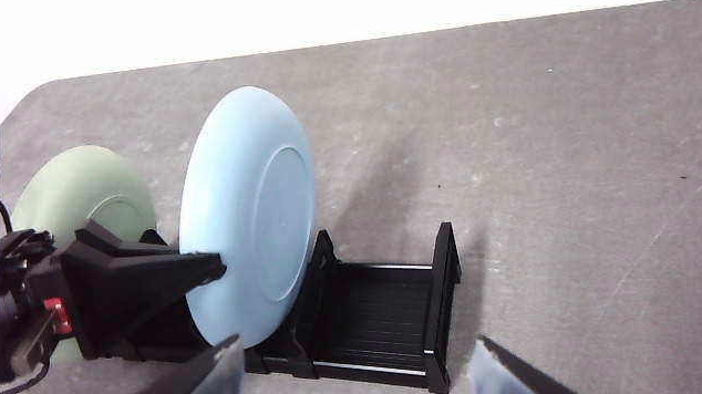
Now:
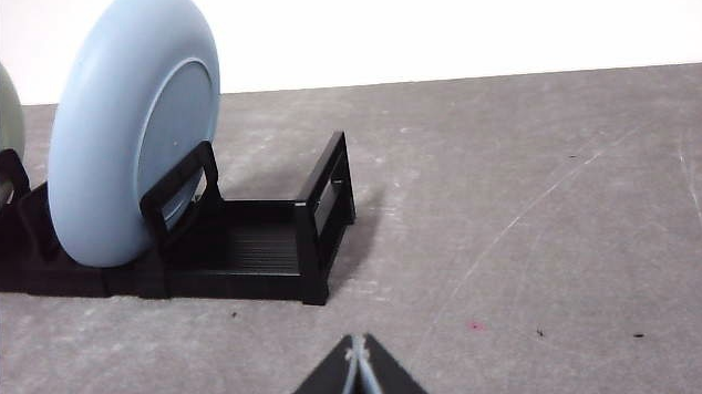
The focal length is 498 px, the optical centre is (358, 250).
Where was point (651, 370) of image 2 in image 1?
out of view
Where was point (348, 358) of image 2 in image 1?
on the gripper
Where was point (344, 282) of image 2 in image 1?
[462, 367]
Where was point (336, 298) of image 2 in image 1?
[457, 386]
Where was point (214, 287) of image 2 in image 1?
[353, 374]
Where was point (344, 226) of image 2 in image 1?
[452, 289]
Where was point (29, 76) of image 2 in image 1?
[99, 47]
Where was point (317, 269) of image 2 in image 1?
[442, 378]
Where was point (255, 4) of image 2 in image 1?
out of view
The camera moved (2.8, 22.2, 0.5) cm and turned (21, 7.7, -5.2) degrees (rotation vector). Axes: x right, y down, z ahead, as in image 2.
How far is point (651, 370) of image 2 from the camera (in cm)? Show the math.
Same point in image 1: out of view, so can't triangulate
Estimated depth ≈ 26.2 cm
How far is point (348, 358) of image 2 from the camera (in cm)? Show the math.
Same point in image 1: it moves with the camera, so can't triangulate
Estimated depth ≈ 11.2 cm
